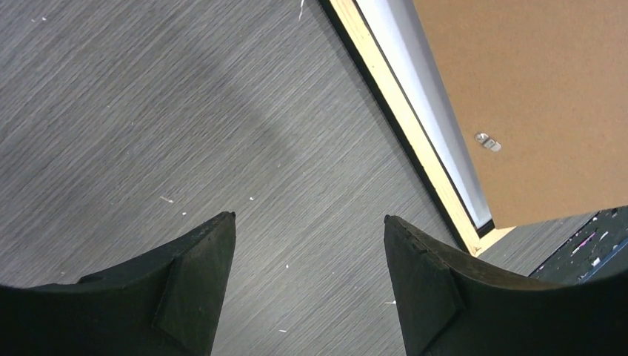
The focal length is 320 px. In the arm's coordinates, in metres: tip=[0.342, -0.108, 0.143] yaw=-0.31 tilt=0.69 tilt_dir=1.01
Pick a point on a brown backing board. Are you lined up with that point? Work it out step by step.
Brown backing board: pixel (530, 55)
Going straight down, the gripper lands at: (280, 171)
Offset right in the picture ≈ 0.163 m
Offset up in the picture ≈ 0.087 m
Picture right, in the arm's axes = (cos(yaw), sin(yaw)) = (cos(-0.31), sin(-0.31)) = (0.952, -0.305)
Picture up, in the arm's axes = (-sin(yaw), cos(yaw)) = (0.305, 0.952)
Move = offset right · picture right + offset up · picture up = 0.163 · (0.952, -0.305) + 0.087 · (0.305, 0.952) = (0.182, 0.033) m
Target = tip + move = (0.342, -0.108) + (0.182, 0.033) = (0.524, -0.075) m
Distance to move = √(0.182² + 0.033²) = 0.185 m
Lined up (within 0.02 m)? 0.185 ≥ 0.02, so no
